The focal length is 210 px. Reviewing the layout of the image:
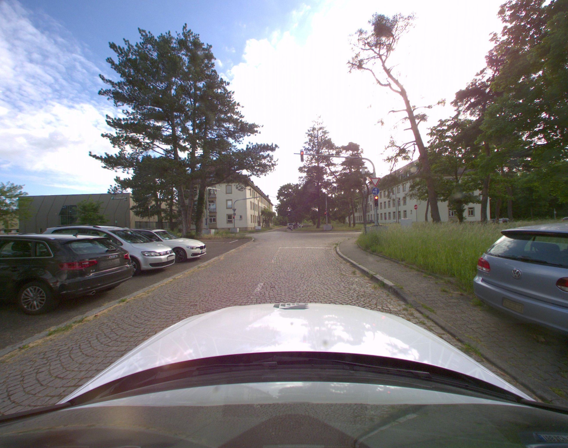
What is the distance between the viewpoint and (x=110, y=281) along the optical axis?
463 centimetres

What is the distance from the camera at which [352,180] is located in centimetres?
3475

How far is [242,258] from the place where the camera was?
9889 mm

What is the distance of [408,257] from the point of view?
691 centimetres

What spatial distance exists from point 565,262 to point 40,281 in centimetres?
783

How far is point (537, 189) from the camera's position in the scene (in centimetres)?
1657

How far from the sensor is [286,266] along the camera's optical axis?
7.64m

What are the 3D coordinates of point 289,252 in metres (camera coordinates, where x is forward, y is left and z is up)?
(11.26, -0.08, -1.57)

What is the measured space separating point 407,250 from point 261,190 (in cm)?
7460

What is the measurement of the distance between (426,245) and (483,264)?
11.1 ft

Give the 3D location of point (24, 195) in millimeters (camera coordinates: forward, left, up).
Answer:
(30353, 37572, 3809)

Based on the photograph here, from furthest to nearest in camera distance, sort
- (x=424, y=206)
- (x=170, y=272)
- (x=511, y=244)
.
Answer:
(x=424, y=206), (x=170, y=272), (x=511, y=244)

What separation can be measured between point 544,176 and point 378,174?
1102 centimetres

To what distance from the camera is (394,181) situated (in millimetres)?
19737

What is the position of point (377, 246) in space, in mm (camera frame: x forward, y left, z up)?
(9772, -4116, -1096)

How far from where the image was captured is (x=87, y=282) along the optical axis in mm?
4149

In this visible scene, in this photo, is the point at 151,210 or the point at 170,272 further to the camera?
the point at 151,210

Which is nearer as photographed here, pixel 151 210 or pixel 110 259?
pixel 110 259

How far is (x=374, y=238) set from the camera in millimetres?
10827

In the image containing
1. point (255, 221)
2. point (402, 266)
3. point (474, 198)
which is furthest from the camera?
point (255, 221)

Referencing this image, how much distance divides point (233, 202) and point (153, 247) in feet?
146

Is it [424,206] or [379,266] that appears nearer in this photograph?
[379,266]

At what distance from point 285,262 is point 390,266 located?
3.76 meters
